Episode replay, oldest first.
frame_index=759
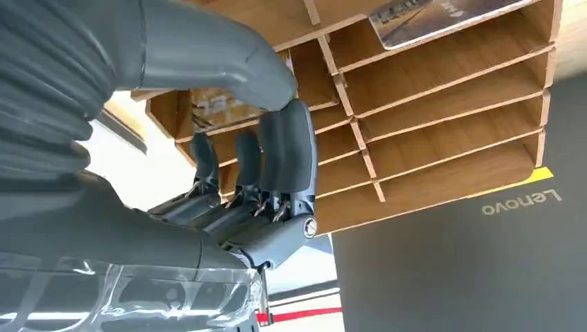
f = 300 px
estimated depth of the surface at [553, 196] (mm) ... 252
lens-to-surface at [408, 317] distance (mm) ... 245
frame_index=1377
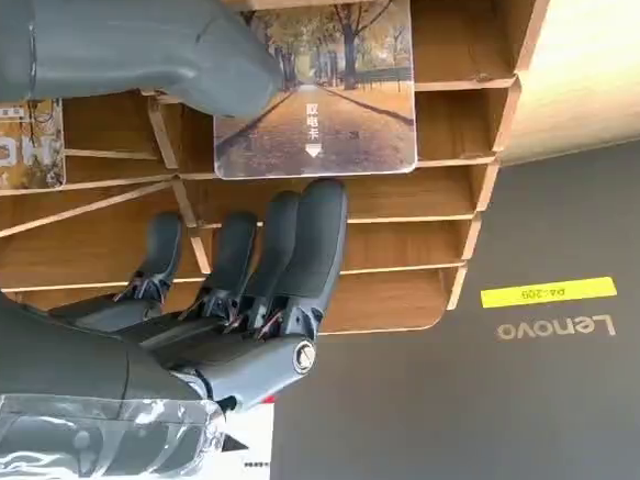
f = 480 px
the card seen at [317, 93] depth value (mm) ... 120
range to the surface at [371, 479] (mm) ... 271
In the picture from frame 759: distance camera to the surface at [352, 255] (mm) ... 295
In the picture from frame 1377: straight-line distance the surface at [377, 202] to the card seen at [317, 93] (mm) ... 69
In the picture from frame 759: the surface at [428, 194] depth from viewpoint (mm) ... 200
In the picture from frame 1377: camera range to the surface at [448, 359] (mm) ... 293
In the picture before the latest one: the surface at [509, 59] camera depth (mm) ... 146
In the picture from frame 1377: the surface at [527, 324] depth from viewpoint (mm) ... 289
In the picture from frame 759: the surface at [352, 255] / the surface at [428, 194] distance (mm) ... 121
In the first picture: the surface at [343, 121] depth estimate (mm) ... 164
